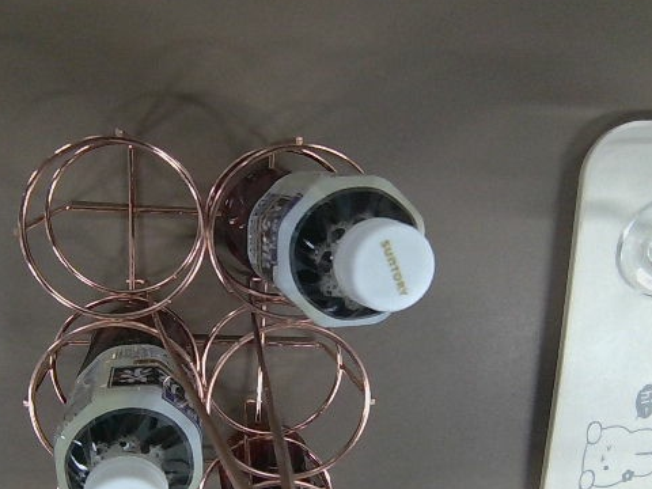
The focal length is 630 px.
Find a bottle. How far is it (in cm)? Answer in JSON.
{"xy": [129, 482], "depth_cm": 22.9}
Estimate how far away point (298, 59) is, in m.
0.386
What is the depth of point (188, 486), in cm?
27.2
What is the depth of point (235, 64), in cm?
38.4
